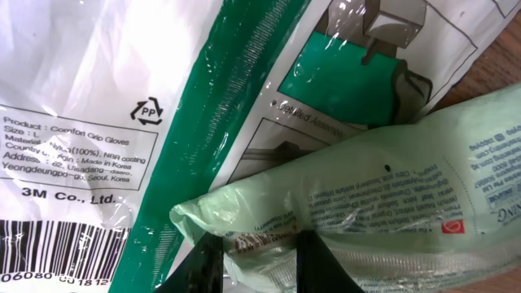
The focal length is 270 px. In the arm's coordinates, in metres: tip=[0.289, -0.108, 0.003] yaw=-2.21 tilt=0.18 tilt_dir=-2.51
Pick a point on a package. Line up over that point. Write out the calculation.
Package: pixel (156, 109)
Spot straight below the gripper: (258, 240)
Gap right in the picture: about -0.029 m
Gap up in the picture: about 0.049 m
Picture right, in the arm's axes = (cos(yaw), sin(yaw)) = (cos(-2.21), sin(-2.21)) = (-0.597, -0.803)
Picture up, in the arm's axes = (-sin(yaw), cos(yaw)) = (0.803, -0.597)
Move = gap right * picture right + gap up * picture up = -0.029 * (-0.597, -0.803) + 0.049 * (0.803, -0.597) = (0.057, -0.006) m
Target = tip + move = (0.289, -0.108) + (0.057, -0.006) = (0.346, -0.114) m
Length of the move = sqrt(0.057^2 + (-0.006)^2) = 0.057 m
Already lined up (within 0.02 m)? 0.057 >= 0.02, so no
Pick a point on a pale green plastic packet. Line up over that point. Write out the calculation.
Pale green plastic packet: pixel (405, 194)
Spot straight below the gripper: (258, 240)
Gap right in the picture: about 0.044 m
Gap up in the picture: about 0.025 m
Picture right, in the arm's axes = (cos(yaw), sin(yaw)) = (cos(-2.21), sin(-2.21)) = (-0.597, -0.803)
Picture up, in the arm's axes = (-sin(yaw), cos(yaw)) = (0.803, -0.597)
Move = gap right * picture right + gap up * picture up = 0.044 * (-0.597, -0.803) + 0.025 * (0.803, -0.597) = (-0.006, -0.050) m
Target = tip + move = (0.289, -0.108) + (-0.006, -0.050) = (0.283, -0.158) m
Length of the move = sqrt((-0.006)^2 + (-0.050)^2) = 0.050 m
Already lined up (within 0.02 m)? 0.050 >= 0.02, so no
